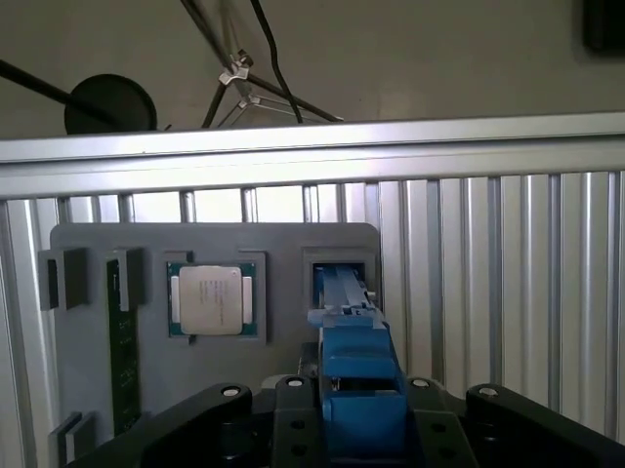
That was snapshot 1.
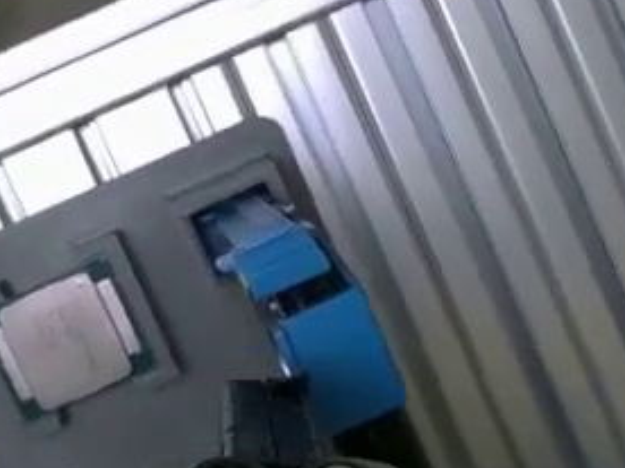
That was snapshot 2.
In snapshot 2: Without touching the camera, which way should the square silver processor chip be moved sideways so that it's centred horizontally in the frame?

Right.

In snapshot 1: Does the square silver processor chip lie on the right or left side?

Left.

